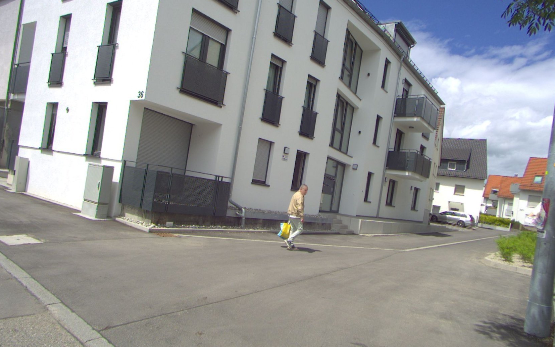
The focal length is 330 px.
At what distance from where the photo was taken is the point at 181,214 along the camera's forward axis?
9.08 metres

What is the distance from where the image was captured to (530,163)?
165 ft

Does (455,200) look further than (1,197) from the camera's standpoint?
Yes

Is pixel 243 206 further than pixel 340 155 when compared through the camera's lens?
No

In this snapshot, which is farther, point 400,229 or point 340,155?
point 400,229

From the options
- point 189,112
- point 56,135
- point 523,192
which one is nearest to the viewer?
point 189,112

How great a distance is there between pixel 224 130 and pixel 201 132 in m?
0.98

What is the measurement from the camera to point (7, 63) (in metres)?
19.8

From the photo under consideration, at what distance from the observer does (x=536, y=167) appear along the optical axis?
162 feet

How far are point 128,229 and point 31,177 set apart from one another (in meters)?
6.54

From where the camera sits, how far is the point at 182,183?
891 centimetres

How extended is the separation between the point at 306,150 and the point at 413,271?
6871 millimetres

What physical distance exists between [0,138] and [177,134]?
14.5 m

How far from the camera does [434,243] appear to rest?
15962 mm

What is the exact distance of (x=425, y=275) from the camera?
24.9ft

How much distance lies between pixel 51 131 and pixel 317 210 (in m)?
10.5

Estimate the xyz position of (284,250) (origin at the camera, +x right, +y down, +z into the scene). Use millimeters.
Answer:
(178, 1890, 8382)

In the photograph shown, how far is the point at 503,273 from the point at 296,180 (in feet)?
26.9

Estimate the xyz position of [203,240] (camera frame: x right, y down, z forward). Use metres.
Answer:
(-1.88, 1.62, 8.30)

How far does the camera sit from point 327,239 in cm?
1162

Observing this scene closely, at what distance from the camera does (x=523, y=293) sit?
6.93 metres

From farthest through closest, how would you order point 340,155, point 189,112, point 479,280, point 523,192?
1. point 523,192
2. point 340,155
3. point 189,112
4. point 479,280

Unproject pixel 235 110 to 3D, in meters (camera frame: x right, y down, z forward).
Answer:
(-1.37, -1.99, 11.01)
